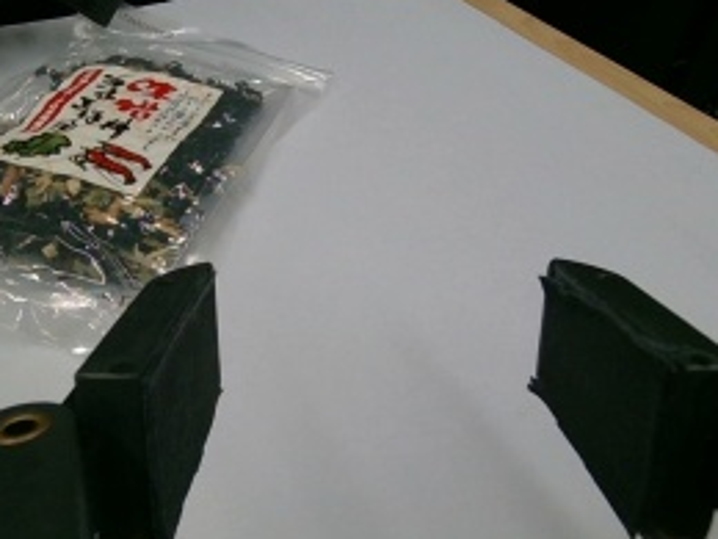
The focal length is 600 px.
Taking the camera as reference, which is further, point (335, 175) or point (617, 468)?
point (335, 175)

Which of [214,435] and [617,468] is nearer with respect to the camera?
[617,468]

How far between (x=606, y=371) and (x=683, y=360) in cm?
1.3

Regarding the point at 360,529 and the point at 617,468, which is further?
the point at 360,529

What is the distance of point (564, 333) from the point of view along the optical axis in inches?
3.72

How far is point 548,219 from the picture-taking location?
34.9cm

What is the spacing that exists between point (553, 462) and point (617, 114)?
29.0 centimetres

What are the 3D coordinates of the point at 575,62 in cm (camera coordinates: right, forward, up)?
(18.2, 51.0, 17.4)

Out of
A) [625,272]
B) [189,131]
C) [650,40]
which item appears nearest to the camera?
[625,272]

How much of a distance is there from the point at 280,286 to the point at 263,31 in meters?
0.286

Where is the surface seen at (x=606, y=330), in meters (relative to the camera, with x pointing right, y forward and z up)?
(0.033, 0.083, -0.008)

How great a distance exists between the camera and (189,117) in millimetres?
364

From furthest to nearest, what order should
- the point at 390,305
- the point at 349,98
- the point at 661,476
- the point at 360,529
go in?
the point at 349,98
the point at 390,305
the point at 360,529
the point at 661,476

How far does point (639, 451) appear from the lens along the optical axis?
7.6 cm

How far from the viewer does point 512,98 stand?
44.2 centimetres

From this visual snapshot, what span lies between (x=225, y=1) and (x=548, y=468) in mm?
469

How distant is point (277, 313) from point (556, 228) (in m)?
0.168

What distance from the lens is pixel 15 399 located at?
24.0 centimetres

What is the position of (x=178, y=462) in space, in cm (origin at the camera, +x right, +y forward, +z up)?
(-2.3, 7.6, -2.5)

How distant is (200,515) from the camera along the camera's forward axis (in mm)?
215

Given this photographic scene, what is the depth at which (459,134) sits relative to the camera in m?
0.404

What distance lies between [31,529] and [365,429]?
0.202 meters

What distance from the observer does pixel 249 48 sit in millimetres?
468
